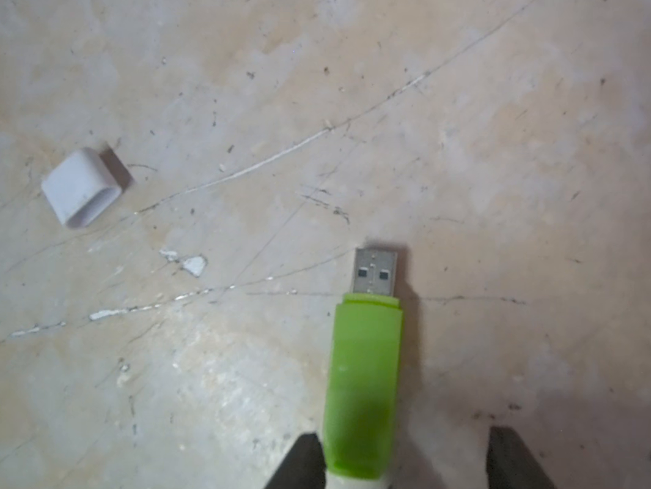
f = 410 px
**What's the range from the camera to the point at (266, 43)? Give it in mm. Roughly is fine. Answer in a sentence.**
It's roughly 137 mm from the lens.

**What distance is the point at (277, 286) from the camera at? Give it in mm. Roughly is fine. Answer in a sentence.**
The depth is 129 mm.

**What's the depth to the white cap at (82, 187)? Give it in mm. Roughly is fine. Answer in a sentence.**
It's roughly 142 mm from the lens.

**Give the depth of the green usb drive at (364, 379) relative to the camera. Give it in mm. Roughly is fine. Tell me briefly.**
About 111 mm from the camera.

**Out of the point at (205, 97) and the point at (458, 41), which is closer in? Answer in a sentence.**
The point at (458, 41) is the nearer one.

**how far the green usb drive at (364, 379) from the white cap at (82, 187)
Give it in mm. Roughly is fine. Tell me briefly.**
About 103 mm, straight-line.

